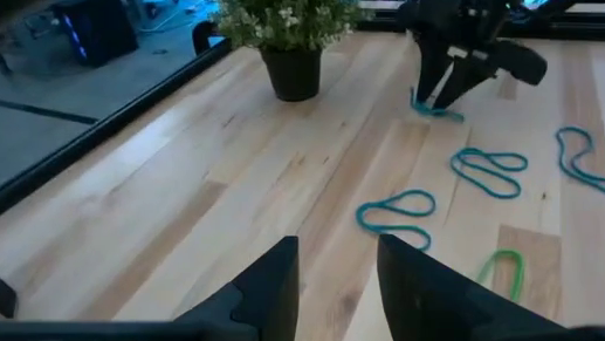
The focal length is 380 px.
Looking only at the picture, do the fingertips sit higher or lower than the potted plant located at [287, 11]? The fingertips are lower in the picture.
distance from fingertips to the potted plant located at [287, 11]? The fingertips are 36.3 cm from the potted plant located at [287, 11].
